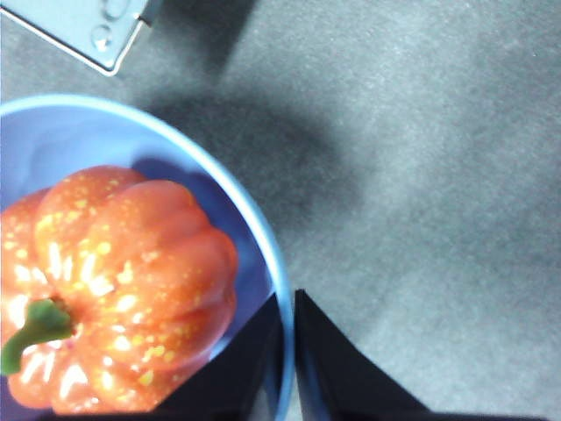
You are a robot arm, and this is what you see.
Camera-wise, the spot at (498, 306) or the spot at (390, 395), which is closer? Answer in a sentence. -> That's the spot at (390, 395).
Check: the spot at (416, 322) nearer than 0.2 metres to camera? -> yes
Report the point-to-point distance between the spot at (359, 145) and the spot at (309, 224). Tell me briefly. -> Roughly 0.036 metres.
how far away is the spot at (309, 224) from the camera in this shot
Tell me briefly. -> About 0.155 metres from the camera.
Straight-line distance, the spot at (416, 322) to the spot at (390, 395)? Tell me briefly. -> Best guess: 0.087 metres.
